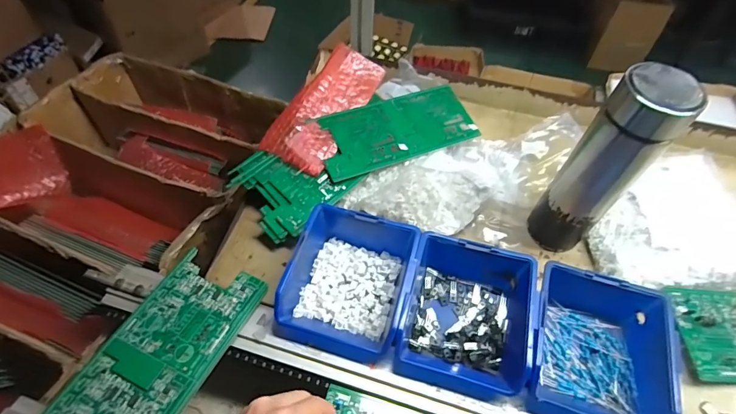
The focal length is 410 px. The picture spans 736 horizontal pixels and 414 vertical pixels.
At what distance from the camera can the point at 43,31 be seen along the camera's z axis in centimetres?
137.3

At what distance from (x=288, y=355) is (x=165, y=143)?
0.48 metres

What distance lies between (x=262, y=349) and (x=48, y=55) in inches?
60.76

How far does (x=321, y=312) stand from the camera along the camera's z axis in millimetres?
432

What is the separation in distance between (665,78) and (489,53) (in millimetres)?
2254

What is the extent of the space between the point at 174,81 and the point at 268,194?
461 millimetres

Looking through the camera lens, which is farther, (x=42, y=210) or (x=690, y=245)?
(x=42, y=210)

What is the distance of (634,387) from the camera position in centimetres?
38.9

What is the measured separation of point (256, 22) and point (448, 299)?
80.20 inches

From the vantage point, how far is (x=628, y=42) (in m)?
2.02

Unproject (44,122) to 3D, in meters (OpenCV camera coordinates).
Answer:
(-0.561, -0.146, 0.713)

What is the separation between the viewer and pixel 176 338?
15.27 inches

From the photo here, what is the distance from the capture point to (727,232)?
1.574 ft

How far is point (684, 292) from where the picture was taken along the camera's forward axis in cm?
45.5

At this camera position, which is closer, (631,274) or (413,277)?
(413,277)

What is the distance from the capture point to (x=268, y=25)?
2.10m

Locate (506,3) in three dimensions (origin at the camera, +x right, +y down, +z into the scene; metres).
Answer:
(0.754, -1.101, 2.231)

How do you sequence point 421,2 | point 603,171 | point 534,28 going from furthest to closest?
point 421,2
point 534,28
point 603,171

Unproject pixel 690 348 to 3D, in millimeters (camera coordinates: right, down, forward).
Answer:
(326, 143, 415)

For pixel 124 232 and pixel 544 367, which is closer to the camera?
pixel 544 367

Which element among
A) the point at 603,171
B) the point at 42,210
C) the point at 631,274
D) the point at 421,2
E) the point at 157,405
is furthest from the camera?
the point at 421,2

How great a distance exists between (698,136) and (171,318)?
27.58 inches

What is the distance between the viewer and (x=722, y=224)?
0.48 metres
